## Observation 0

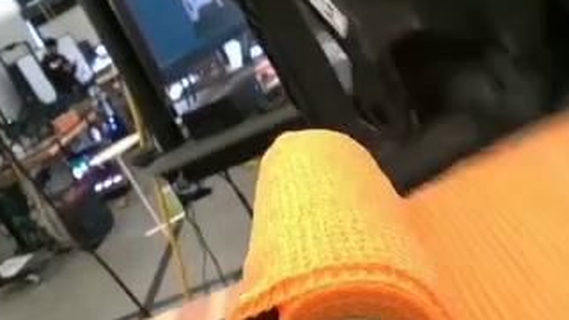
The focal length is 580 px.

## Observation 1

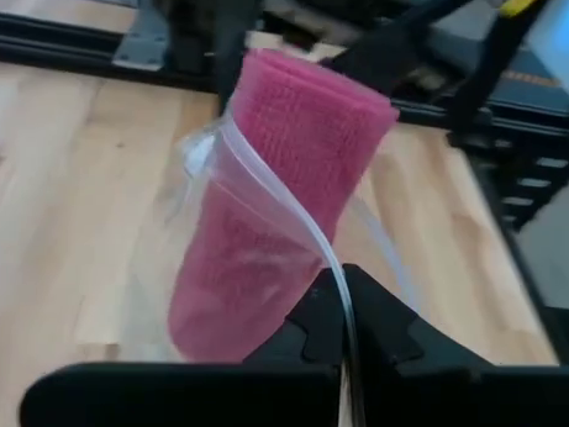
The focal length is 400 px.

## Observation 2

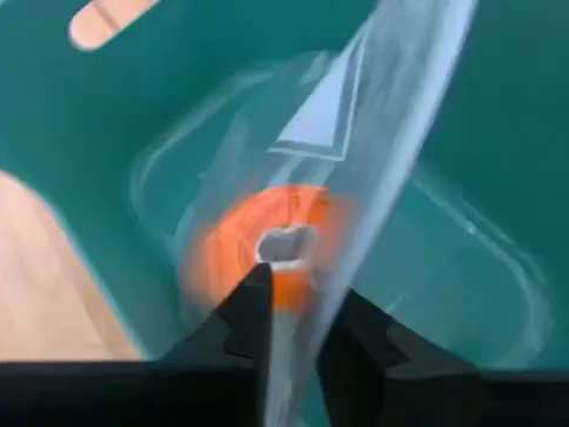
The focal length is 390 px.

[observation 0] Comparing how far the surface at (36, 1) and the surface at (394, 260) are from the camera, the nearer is the surface at (394, 260).
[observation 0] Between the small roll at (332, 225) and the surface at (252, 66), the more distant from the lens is the surface at (252, 66).
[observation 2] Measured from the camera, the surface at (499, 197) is 0.20 m away.
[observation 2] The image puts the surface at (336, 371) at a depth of 0.08 m.
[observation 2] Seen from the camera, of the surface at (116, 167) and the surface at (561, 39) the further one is the surface at (116, 167).
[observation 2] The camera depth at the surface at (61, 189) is 0.18 m.
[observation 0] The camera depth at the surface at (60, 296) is 3.52 m.
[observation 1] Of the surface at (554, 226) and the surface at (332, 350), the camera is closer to the surface at (332, 350).
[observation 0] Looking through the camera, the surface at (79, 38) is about 5.08 m away.
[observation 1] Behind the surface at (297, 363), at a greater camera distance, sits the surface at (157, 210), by 0.31 m.
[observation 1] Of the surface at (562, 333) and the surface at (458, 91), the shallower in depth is the surface at (562, 333).
